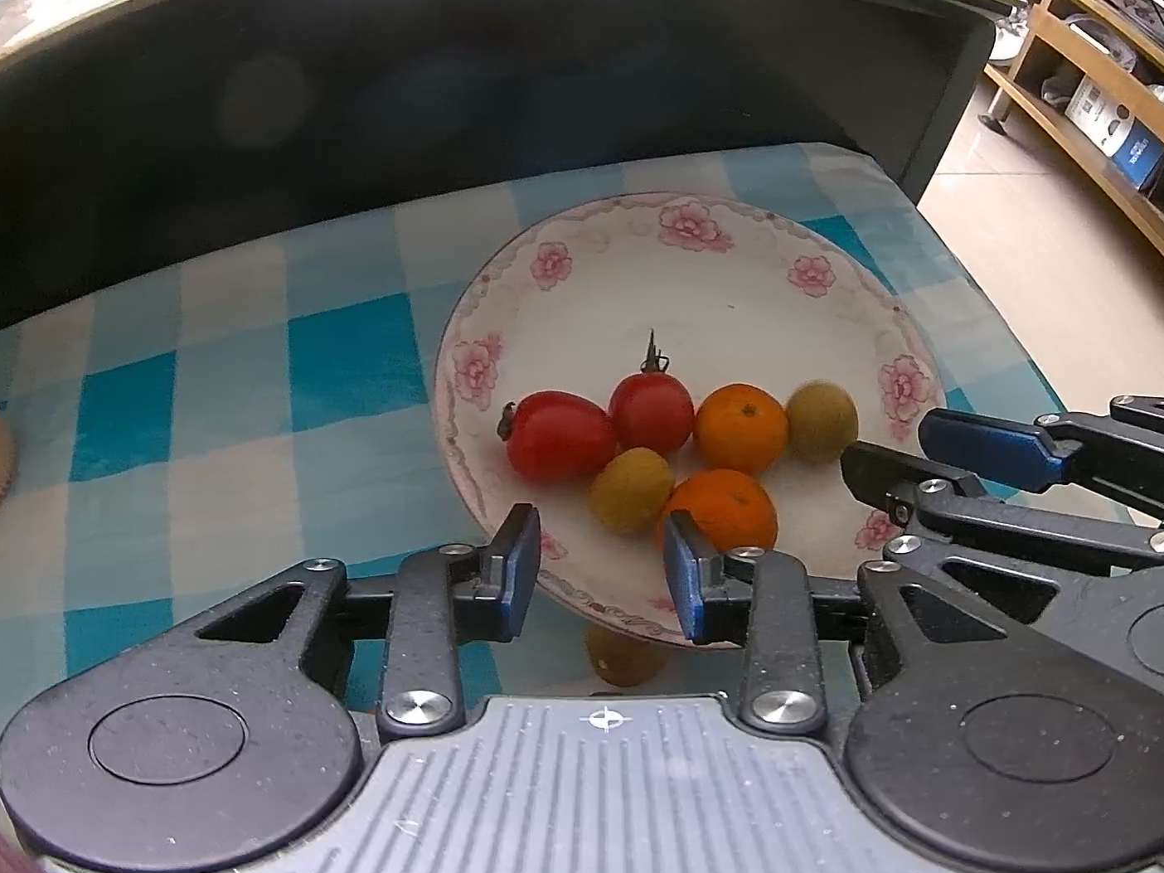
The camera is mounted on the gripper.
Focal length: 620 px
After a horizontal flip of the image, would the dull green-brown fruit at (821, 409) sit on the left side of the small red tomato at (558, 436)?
yes
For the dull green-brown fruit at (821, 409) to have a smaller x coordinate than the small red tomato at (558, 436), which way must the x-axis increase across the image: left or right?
left
